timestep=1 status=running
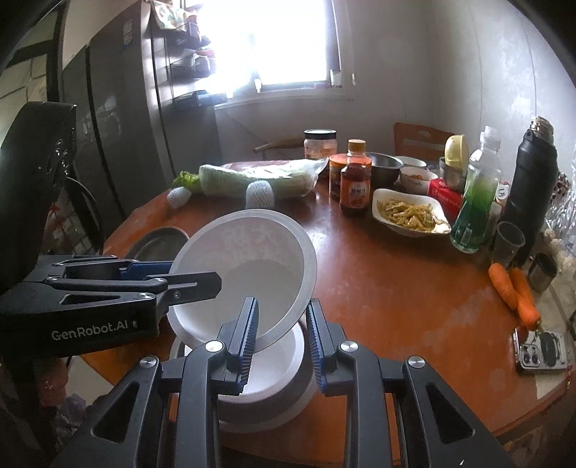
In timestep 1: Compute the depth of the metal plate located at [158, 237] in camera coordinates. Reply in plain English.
I'd say 32.8 cm.

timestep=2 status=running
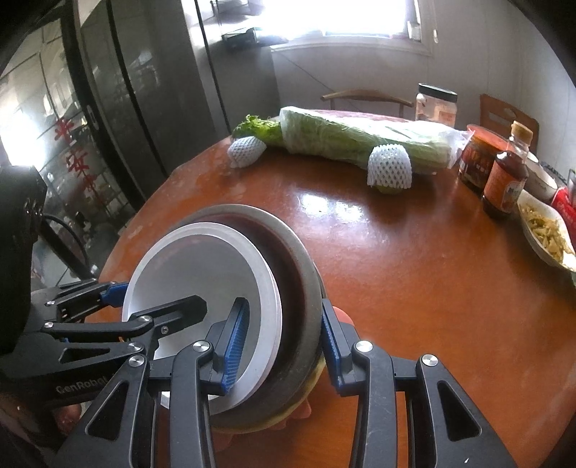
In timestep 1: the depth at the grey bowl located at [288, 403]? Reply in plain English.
14.2 cm.

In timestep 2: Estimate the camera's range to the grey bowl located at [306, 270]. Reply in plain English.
Looks like 11.2 cm.

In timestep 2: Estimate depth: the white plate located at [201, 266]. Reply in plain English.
14.5 cm.

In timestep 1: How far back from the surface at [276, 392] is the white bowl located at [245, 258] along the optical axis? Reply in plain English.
I'd say 4.3 cm.

